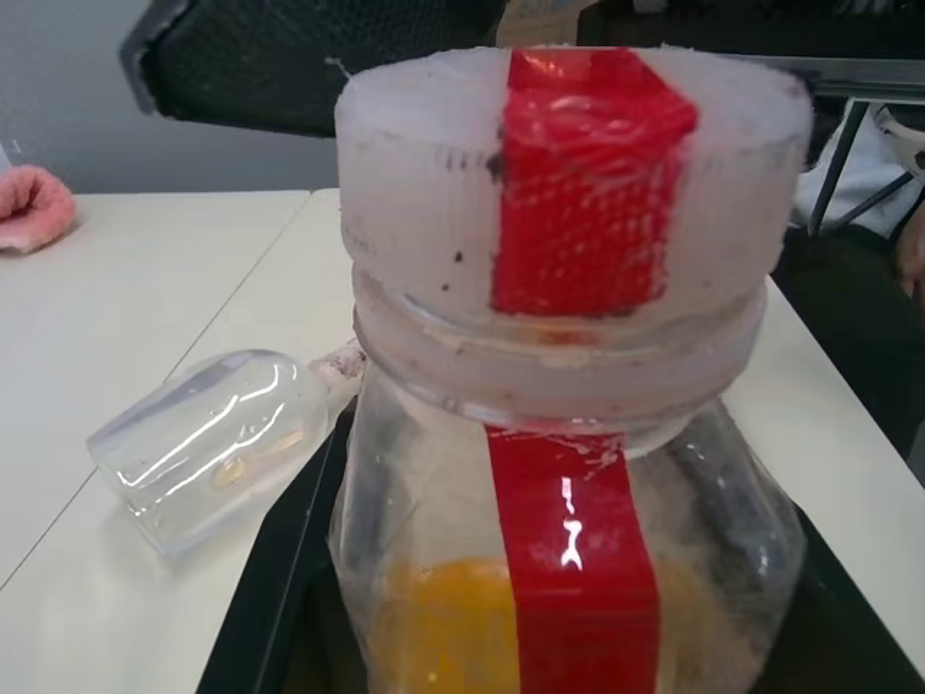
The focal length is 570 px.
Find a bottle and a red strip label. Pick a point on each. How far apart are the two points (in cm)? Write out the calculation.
Bottle: at (654, 195), depth ≈ 5.8 cm
Red strip label: at (575, 194), depth ≈ 5.7 cm
Gap in the image plane ≈ 0.8 cm
Depth gap = 5.8 - 5.7 = 0.1 cm
Straight-line distance = √(gap in the image plane² + depth gap²) = √(0.8² + 0.1²) = 0.8 cm
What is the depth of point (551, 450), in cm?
6.0
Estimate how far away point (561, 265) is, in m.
0.060
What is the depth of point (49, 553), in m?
0.236
